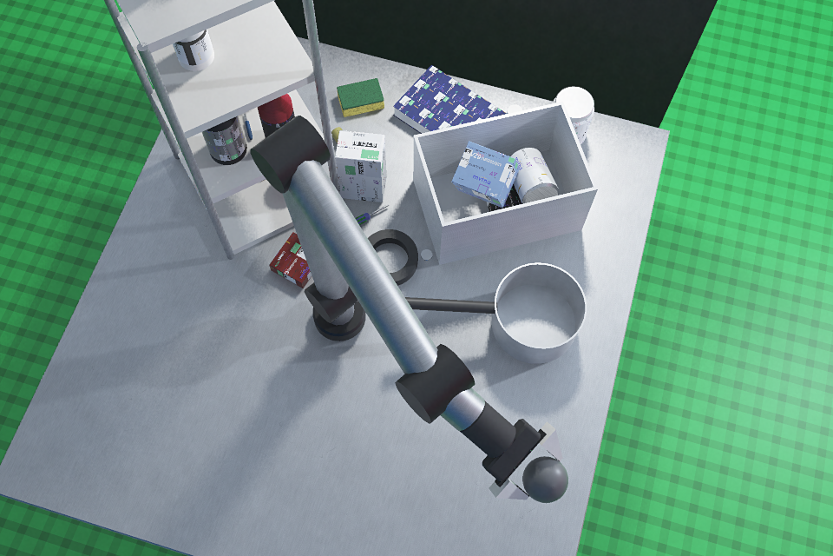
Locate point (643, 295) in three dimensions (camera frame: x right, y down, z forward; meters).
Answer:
(0.610, 0.048, 2.460)

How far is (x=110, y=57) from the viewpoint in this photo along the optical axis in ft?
9.029

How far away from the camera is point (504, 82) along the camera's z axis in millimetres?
2291

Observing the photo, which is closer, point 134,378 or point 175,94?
point 175,94

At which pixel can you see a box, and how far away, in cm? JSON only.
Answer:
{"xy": [291, 262], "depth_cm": 178.6}

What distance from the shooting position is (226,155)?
1.605 meters

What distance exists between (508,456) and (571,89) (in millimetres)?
859

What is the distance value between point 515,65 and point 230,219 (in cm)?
82.7

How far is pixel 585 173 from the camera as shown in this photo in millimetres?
1725

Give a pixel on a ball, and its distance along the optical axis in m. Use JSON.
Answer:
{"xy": [545, 479], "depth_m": 1.303}

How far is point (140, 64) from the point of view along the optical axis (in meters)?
1.618

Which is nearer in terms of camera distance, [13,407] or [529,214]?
[529,214]

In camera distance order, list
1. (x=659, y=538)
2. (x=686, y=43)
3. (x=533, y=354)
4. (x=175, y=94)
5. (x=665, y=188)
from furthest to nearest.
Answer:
(x=665, y=188) → (x=659, y=538) → (x=686, y=43) → (x=533, y=354) → (x=175, y=94)

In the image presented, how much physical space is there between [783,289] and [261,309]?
1.469 meters

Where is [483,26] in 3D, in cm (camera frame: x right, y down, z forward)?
(15.6, -58.4, 212.5)

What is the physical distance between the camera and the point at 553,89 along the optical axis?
2259 millimetres

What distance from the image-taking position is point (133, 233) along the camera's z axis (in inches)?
72.41

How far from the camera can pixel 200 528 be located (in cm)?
161.1

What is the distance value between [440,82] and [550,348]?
0.649m
